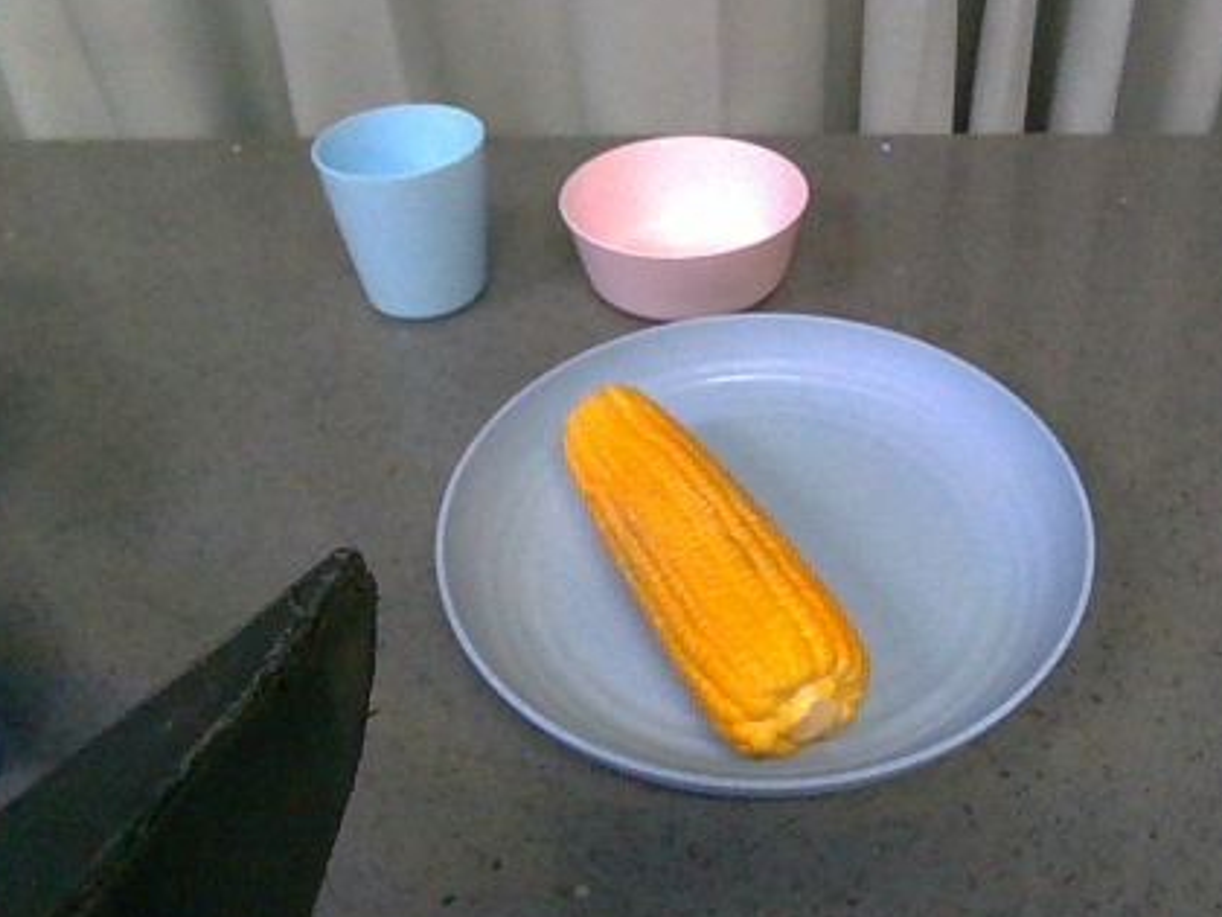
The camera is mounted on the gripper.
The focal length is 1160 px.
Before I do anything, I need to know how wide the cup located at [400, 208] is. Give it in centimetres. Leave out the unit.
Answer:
6.8
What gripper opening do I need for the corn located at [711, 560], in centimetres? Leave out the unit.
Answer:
4.8
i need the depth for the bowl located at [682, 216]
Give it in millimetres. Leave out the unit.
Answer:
613
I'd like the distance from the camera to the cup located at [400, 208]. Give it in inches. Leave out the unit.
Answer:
20.1
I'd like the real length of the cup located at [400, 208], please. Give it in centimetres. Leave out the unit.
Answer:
10.5
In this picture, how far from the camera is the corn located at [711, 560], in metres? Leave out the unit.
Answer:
0.356
